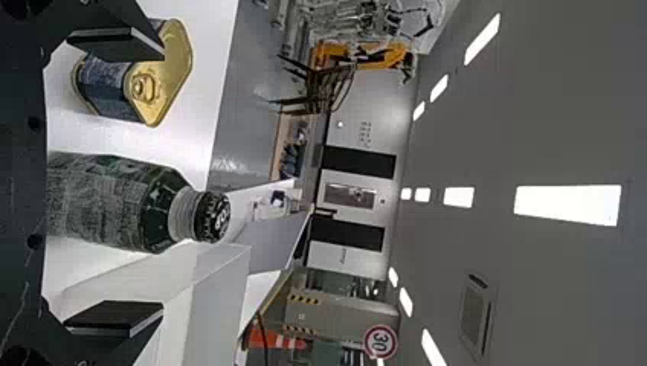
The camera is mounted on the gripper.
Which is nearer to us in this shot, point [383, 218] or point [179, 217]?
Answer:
point [179, 217]
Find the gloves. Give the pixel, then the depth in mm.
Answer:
can't see any gloves
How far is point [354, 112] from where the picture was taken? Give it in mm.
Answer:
7351 mm
